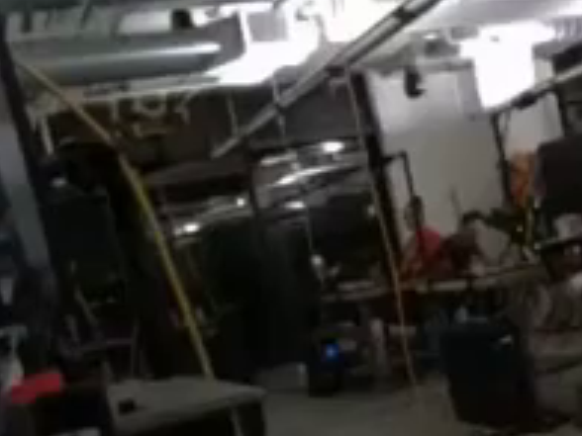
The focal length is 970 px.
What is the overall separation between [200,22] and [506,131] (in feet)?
5.957

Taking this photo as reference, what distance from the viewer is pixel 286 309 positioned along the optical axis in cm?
573.9

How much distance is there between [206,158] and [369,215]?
995 millimetres

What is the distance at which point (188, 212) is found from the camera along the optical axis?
5.787 m

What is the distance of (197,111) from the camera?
5839mm

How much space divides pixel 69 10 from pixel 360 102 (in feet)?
5.387

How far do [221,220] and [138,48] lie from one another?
103.7 centimetres

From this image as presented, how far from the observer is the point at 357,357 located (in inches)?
224.69

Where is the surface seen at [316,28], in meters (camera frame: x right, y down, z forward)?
(0.168, -1.072, 5.737)

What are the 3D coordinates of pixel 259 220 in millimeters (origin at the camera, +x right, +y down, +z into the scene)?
(-163, 28, 5786)

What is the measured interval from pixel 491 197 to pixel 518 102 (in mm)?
569

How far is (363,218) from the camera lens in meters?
5.731

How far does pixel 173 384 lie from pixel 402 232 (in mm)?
4248

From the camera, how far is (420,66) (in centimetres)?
570.8

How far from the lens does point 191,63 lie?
568.2cm

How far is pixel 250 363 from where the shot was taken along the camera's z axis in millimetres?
5744

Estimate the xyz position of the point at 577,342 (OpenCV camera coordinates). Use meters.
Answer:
(1.565, 0.674, 5.083)

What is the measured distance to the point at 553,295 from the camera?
16.826 feet
